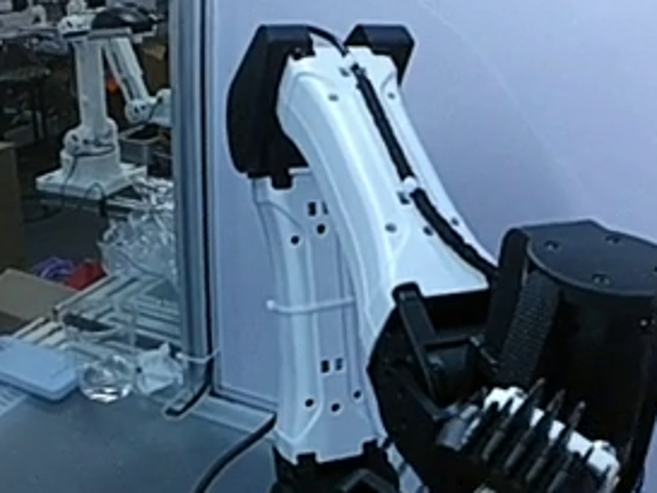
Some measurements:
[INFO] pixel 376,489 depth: 23.3 cm
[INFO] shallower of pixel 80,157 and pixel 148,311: pixel 148,311
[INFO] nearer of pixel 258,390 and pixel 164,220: pixel 258,390
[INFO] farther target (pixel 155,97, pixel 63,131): pixel 63,131
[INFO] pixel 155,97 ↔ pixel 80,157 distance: 17.6 cm
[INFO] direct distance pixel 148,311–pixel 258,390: 25.2 cm
